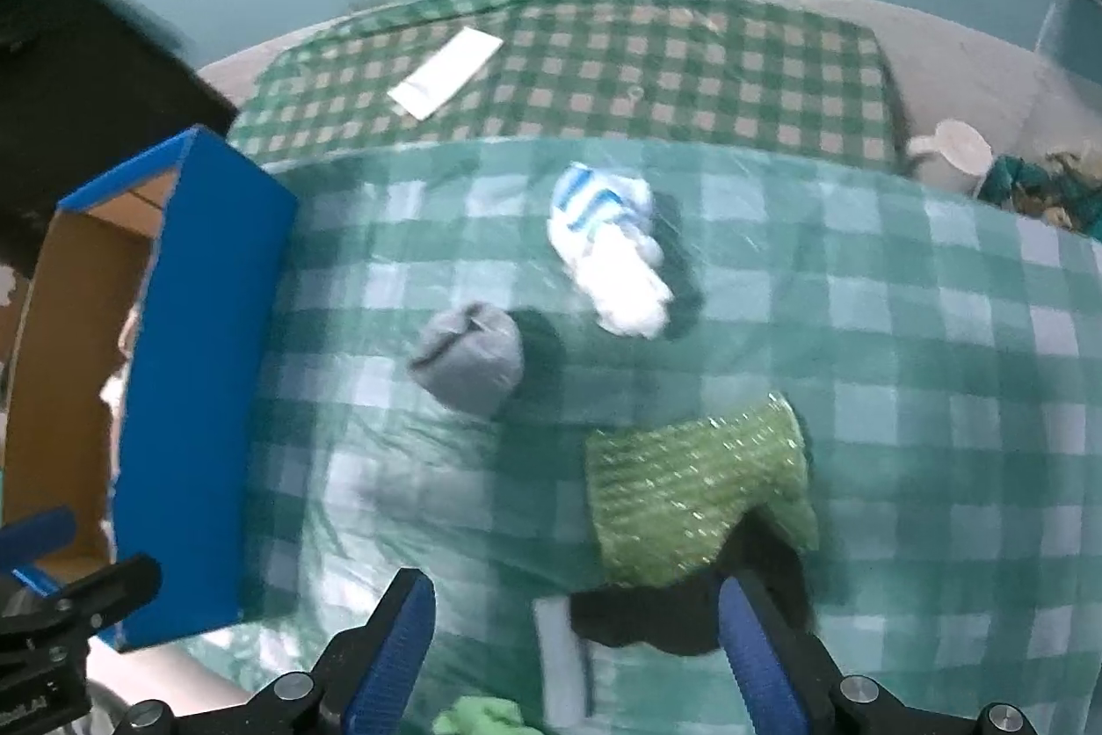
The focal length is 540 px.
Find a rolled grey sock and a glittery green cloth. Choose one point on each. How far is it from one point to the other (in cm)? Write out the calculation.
Rolled grey sock: pixel (471, 359), depth ≈ 24.5 cm
Glittery green cloth: pixel (685, 491), depth ≈ 25.2 cm
Difference in the image plane ≈ 11.7 cm
Depth difference = 25.2 - 24.5 = 0.7 cm
Straight-line distance = sqrt(difference in the image plane^2 + depth difference^2) = sqrt(11.7^2 + 0.7^2) = 11.7 cm
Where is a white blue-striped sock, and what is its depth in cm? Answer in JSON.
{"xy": [612, 253], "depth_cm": 24.1}
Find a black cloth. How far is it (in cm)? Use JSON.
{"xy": [658, 613], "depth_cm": 23.6}
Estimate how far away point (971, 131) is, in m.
0.643
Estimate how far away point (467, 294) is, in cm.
29.6
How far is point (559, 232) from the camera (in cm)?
25.0
